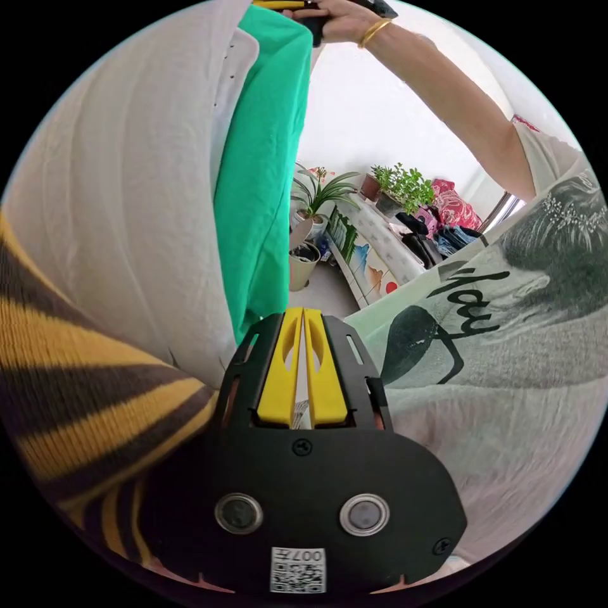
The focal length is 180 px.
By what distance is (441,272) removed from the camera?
0.210 m
